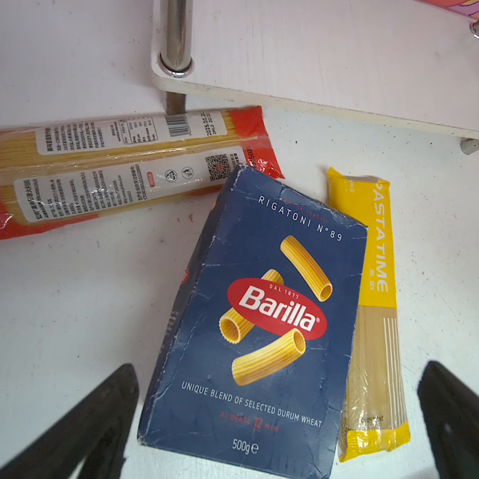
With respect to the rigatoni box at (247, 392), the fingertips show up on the right side of the frame.
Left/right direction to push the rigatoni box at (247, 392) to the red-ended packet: left.
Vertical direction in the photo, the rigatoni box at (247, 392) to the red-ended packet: up.
